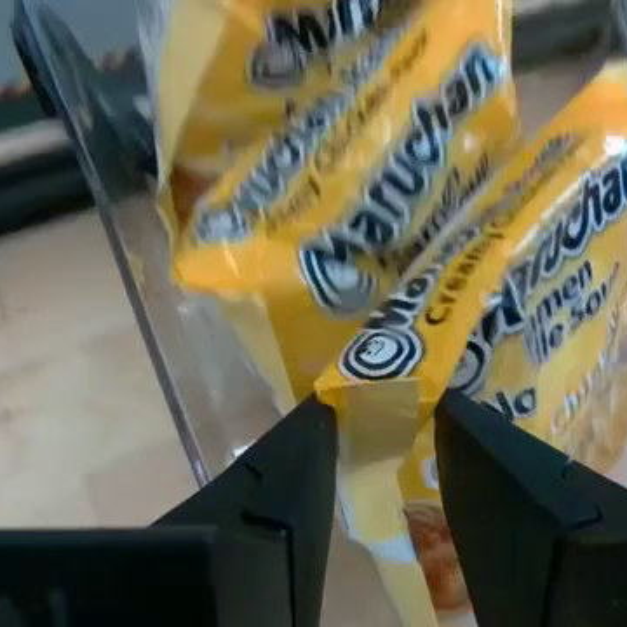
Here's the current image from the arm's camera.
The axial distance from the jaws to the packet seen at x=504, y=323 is 1.3 centimetres.
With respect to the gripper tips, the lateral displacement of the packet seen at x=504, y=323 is 2.5 centimetres to the right.
